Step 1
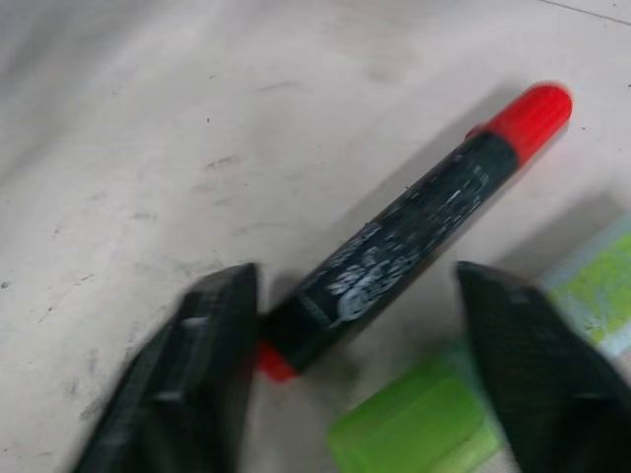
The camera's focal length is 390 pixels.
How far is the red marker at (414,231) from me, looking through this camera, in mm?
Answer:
Roughly 103 mm from the viewpoint.
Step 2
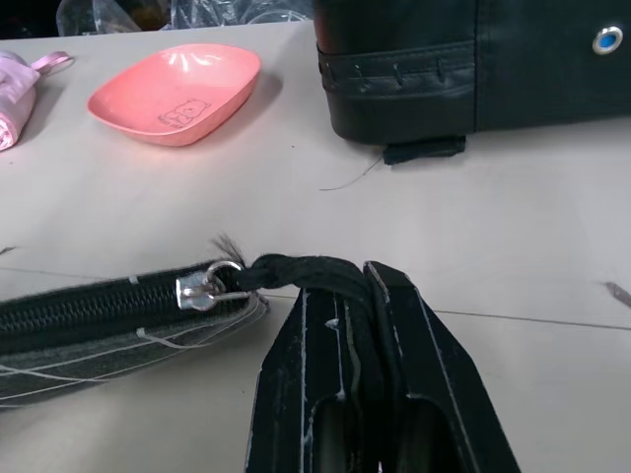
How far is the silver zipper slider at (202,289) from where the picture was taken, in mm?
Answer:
Roughly 103 mm.
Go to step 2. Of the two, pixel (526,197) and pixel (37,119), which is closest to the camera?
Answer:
Pretty sure it's pixel (526,197).
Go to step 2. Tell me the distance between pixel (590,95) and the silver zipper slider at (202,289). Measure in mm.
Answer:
Roughly 253 mm in a straight line.
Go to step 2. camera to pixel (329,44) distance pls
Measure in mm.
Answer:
About 244 mm from the camera.
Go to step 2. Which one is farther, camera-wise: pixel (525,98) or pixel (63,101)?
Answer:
Pixel (63,101) is more distant.
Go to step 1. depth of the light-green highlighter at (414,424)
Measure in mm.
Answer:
It's 85 mm away.
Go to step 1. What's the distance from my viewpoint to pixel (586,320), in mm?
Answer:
Roughly 93 mm from the viewpoint.
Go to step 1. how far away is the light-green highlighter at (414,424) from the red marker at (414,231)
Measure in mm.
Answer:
Straight line: 47 mm.
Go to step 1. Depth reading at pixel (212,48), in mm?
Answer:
Its depth is about 154 mm.
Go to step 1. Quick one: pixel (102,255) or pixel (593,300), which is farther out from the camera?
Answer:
Pixel (102,255), I'd say.
